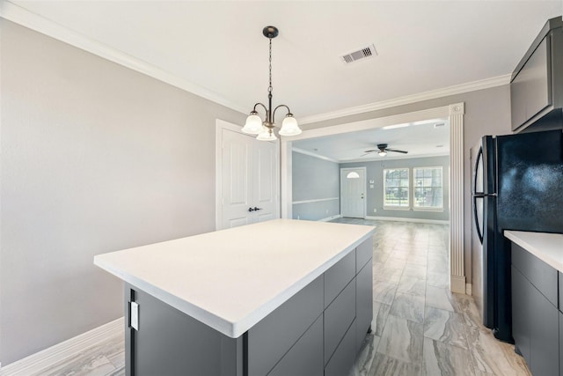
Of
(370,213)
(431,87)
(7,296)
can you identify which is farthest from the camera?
(370,213)

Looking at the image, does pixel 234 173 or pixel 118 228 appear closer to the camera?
pixel 118 228

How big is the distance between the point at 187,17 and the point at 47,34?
1.05 meters

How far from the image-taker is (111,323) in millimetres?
1992

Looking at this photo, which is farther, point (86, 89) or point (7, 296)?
point (86, 89)

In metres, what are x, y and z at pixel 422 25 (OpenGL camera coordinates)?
(1.06, 1.21, -1.72)

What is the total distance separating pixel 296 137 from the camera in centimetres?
397

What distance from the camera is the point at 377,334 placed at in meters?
1.96

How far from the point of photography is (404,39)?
1862 millimetres

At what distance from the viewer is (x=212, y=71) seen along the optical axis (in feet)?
7.84

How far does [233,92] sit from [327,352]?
2.78 m

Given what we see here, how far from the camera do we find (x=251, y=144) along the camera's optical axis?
352 cm

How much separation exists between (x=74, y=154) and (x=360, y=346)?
104 inches

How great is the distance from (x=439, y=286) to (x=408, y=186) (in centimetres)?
632

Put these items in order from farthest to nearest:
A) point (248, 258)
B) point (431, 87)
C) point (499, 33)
point (431, 87) > point (499, 33) > point (248, 258)

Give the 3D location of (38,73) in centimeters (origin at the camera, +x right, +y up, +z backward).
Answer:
(-174, 82, -165)

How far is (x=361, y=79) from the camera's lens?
2.54m

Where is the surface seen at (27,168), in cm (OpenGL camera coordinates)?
(-176, 13, -159)

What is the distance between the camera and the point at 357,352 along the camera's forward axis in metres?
1.66

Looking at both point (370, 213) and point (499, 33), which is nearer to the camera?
point (499, 33)

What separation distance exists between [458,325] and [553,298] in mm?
1100

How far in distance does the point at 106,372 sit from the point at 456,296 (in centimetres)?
338

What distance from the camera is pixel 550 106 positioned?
1.64m
